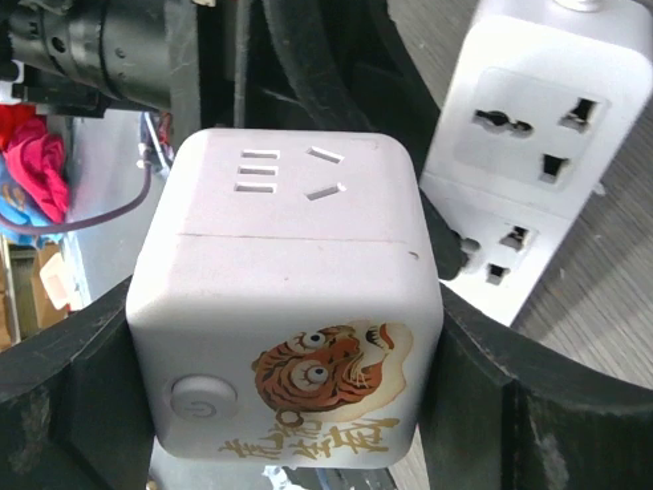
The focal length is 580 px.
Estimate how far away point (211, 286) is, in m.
0.10
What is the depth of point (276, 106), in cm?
17.0
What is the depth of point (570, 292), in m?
0.23
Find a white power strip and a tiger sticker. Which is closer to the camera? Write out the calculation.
White power strip: pixel (552, 86), depth ≈ 14.8 cm
Tiger sticker: pixel (329, 376), depth ≈ 10.5 cm
Depths: 10.5 < 14.8
Closer: tiger sticker
